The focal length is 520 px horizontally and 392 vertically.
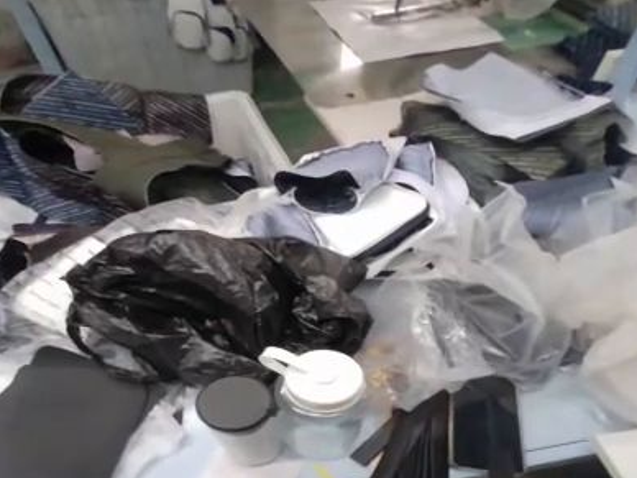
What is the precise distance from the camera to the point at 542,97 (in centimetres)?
70.5

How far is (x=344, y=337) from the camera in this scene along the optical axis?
0.51m

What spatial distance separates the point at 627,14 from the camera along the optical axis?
109.3cm

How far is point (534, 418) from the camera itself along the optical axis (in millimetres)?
584

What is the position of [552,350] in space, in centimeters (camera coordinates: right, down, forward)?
(26.4, 17.1, 59.5)

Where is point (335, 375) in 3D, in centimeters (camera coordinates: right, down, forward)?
(1.5, 15.2, 42.0)

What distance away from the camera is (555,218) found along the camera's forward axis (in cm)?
68.7

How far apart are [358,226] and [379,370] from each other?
0.23 meters

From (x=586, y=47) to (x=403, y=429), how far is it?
957 mm

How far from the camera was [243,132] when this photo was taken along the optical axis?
1.25m

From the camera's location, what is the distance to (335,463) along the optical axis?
524 mm

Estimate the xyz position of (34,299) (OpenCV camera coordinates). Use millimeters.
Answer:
(-365, 102, 639)

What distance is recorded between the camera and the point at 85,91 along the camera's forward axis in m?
1.15

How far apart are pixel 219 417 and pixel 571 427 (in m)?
0.41

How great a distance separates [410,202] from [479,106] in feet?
0.58

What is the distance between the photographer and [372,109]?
1114 millimetres
